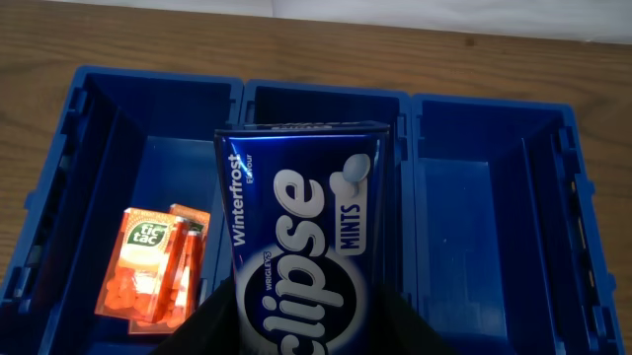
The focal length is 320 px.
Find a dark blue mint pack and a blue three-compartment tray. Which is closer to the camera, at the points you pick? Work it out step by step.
Dark blue mint pack: pixel (303, 227), depth ≈ 7.0 cm
Blue three-compartment tray: pixel (326, 91), depth ≈ 19.3 cm
Compare the depths: 7.0 < 19.3
Answer: dark blue mint pack
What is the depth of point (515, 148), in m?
0.231
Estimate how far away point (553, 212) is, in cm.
19.6
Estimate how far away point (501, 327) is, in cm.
22.8
